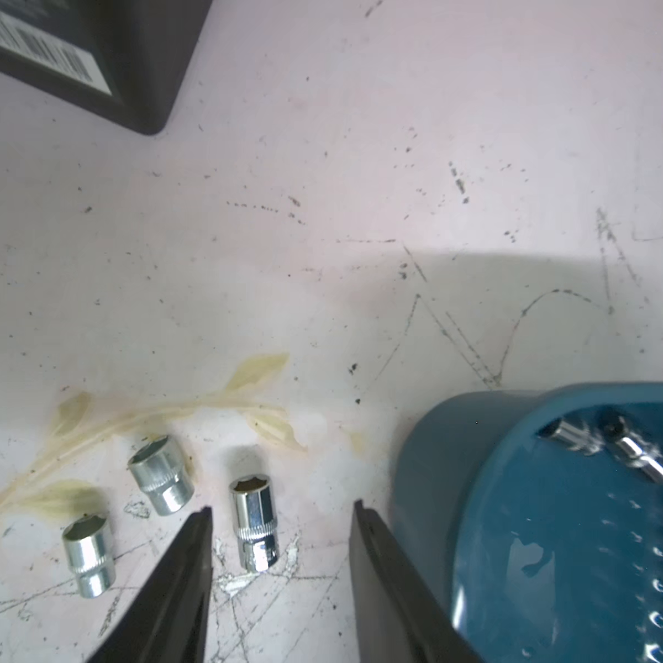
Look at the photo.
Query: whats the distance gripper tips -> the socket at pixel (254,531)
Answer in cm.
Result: It's 5.4 cm.
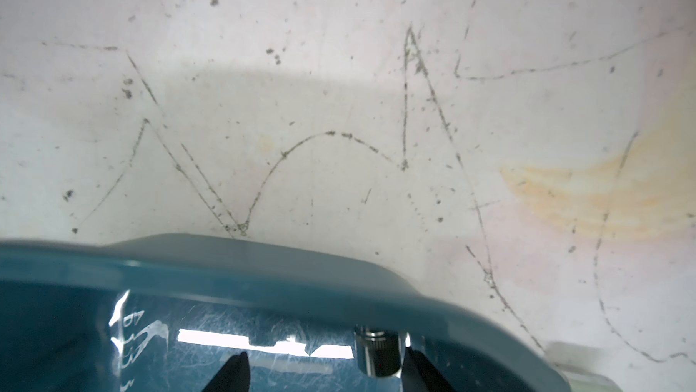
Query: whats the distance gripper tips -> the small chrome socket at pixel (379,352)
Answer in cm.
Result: It's 2.2 cm.
